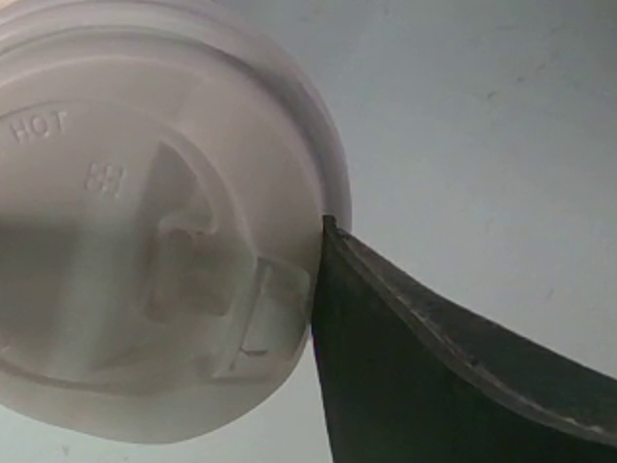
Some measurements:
1. How far back from the lens is the white domed lid at (x=115, y=217), in cm? Format: JSON
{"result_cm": 13.7}
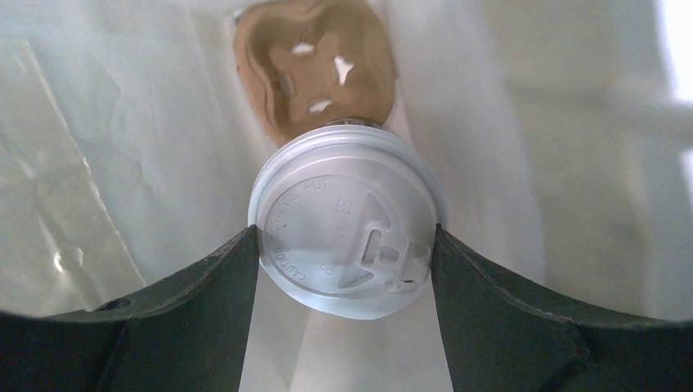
2. How far back from the lens is the brown pulp cup carrier at (x=315, y=65), in cm? Format: JSON
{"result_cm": 21.8}
